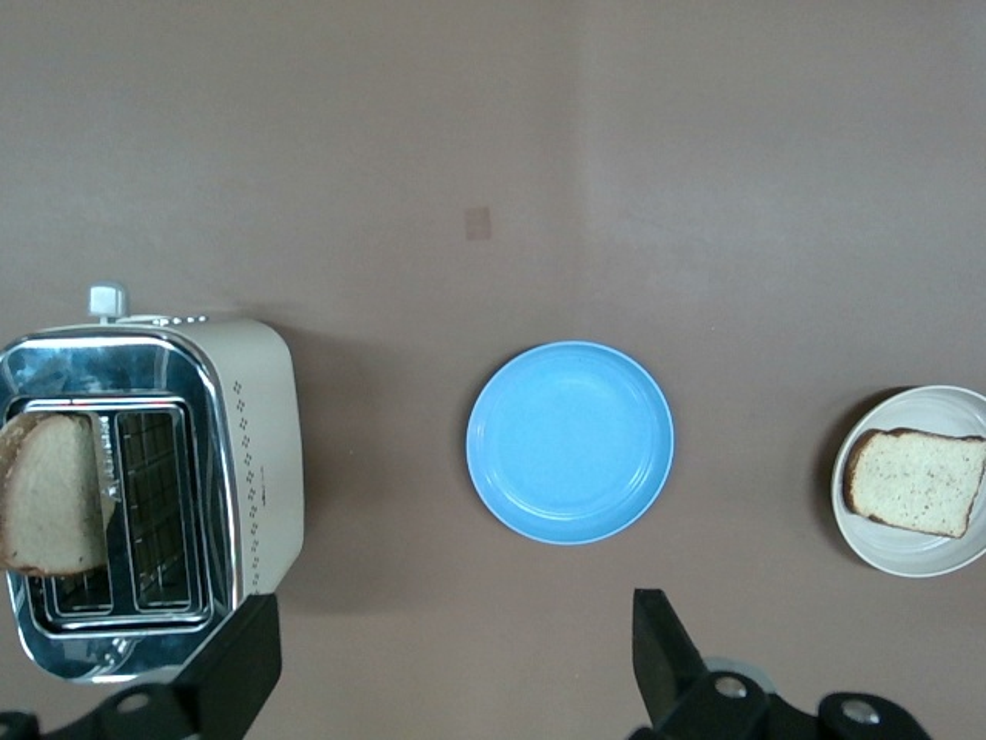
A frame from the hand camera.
Q: Reading the photo right to left like a line of Arabic text, do you come to the toaster after or before the photo's centre?
[a] before [b] after
A: b
Q: Should a rope on the toaster be pulled leftwards to centre it in the frame?
[a] no [b] yes
A: a
